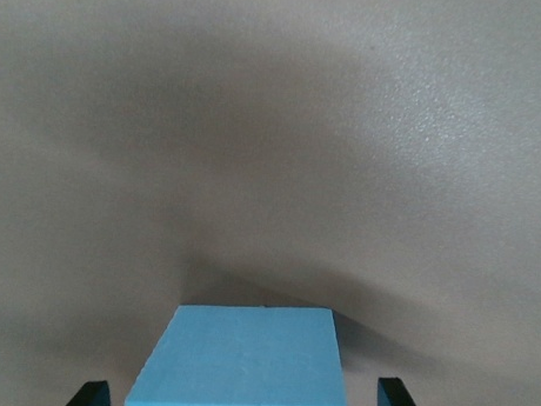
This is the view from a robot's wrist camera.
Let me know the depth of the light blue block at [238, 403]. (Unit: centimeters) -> Depth: 12.1 cm.
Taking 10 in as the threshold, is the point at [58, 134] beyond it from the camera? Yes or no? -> No
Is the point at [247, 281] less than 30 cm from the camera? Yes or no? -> Yes
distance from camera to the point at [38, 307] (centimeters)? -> 18.0 cm or so.
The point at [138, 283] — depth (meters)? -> The camera is 0.175 m from the point at [138, 283].
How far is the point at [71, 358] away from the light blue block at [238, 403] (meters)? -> About 0.097 m apart.
